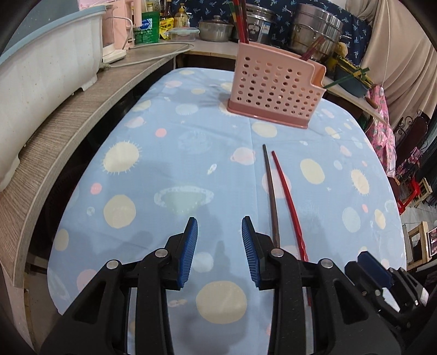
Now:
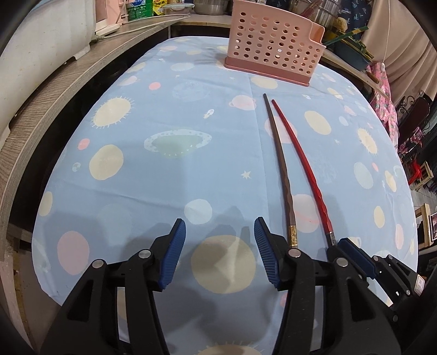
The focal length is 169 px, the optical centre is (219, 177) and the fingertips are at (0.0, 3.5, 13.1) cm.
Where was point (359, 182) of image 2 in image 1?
[346, 227]
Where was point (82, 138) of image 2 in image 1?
[94, 181]
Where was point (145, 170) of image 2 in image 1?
[156, 223]
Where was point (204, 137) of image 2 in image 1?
[207, 195]
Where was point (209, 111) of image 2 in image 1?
[212, 166]
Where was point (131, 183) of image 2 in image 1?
[144, 235]
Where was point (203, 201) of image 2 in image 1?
[206, 254]
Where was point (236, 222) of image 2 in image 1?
[232, 271]
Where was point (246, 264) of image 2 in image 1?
[239, 301]
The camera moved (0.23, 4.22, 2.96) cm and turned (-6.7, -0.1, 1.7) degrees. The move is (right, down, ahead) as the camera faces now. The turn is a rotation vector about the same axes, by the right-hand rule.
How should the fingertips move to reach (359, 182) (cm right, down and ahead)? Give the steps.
Same point in image 1: (346, 227)
Lens distortion: too large to triangulate
Depth by eye ≈ 18.0 cm
Right of the camera ≈ 20.3 cm
Down from the camera ≈ 0.7 cm
From the fingertips = (right, down, depth) − fingertips = (20.3, 0.7, 18.0) − (0.0, 3.5, 13.1) = (20.3, -2.8, 4.9) cm
Is that point where the fingertips would close? no
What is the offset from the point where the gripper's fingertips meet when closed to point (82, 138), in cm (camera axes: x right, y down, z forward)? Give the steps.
Same point in image 1: (94, 181)
Lens distortion: too large to triangulate
Depth by eye ≈ 17.0 cm
Right of the camera ≈ -18.8 cm
Down from the camera ≈ -5.4 cm
From the fingertips = (right, down, depth) − fingertips = (-18.8, -5.4, 17.0) − (0.0, 3.5, 13.1) = (-18.8, -8.9, 3.9) cm
Is that point where the fingertips would close? no
